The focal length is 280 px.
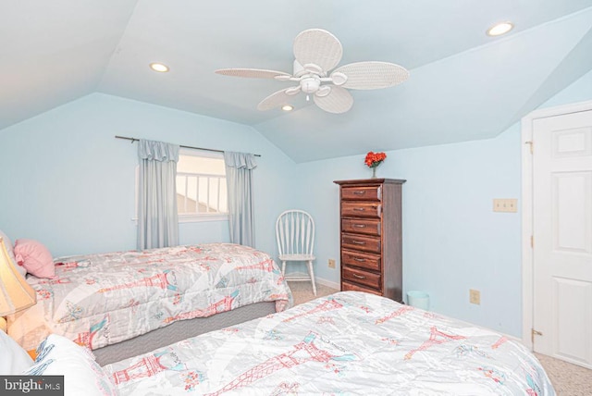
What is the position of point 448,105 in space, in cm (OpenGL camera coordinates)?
(143, 87, -267)

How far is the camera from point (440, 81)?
2486 mm

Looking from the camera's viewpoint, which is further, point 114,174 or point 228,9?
point 114,174

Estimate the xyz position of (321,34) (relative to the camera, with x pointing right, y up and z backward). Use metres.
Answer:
(0.12, 0.77, -1.34)

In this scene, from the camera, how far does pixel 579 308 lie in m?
2.21

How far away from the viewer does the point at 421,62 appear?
2.36 meters

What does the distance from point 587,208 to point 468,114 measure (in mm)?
1160

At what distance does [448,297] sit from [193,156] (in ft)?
11.4

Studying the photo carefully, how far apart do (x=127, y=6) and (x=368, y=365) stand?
7.27 ft

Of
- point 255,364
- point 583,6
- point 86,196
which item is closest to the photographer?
point 255,364

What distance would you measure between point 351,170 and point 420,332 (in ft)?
9.57

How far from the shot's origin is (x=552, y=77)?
2.09 meters

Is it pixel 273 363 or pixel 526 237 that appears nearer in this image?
pixel 273 363

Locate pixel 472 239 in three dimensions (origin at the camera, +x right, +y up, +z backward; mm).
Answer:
(1772, -414, -2861)

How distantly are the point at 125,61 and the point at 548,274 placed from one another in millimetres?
3943

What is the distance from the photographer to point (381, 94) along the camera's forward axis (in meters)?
2.84

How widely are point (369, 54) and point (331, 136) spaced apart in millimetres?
1675

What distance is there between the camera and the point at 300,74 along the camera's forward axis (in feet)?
5.79

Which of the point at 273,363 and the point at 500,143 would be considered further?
the point at 500,143

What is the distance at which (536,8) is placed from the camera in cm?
169

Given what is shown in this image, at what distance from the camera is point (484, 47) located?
2.10 m

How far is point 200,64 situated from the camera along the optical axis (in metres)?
2.43

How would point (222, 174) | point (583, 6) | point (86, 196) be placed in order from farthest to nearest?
point (222, 174) → point (86, 196) → point (583, 6)
